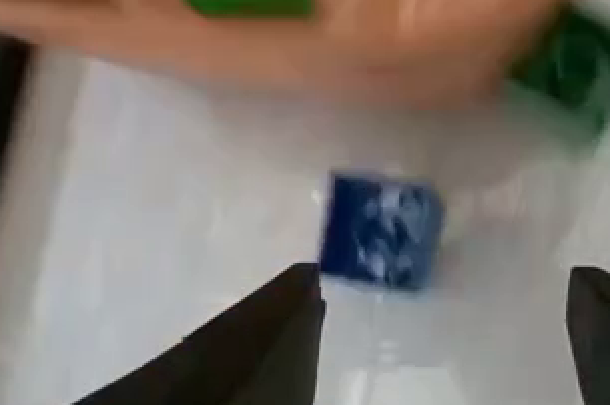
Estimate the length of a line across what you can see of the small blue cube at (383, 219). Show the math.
Physical span ≈ 3.3 cm
Edges: (373, 286), (390, 179)
Span in pixels = √((390 - 373)² + (286 - 179)²) = 108 px
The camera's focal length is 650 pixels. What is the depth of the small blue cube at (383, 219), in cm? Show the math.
Distance = focal length · physical span / span in pixels = 650 · 3.3 / 108 = 19.9 cm
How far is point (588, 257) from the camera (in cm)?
21.0
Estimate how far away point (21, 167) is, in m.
0.247
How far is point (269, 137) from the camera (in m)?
0.231
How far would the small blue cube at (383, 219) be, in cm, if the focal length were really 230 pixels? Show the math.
Distance = focal length · physical span / span in pixels = 230 · 3.3 / 108 = 7.0 cm
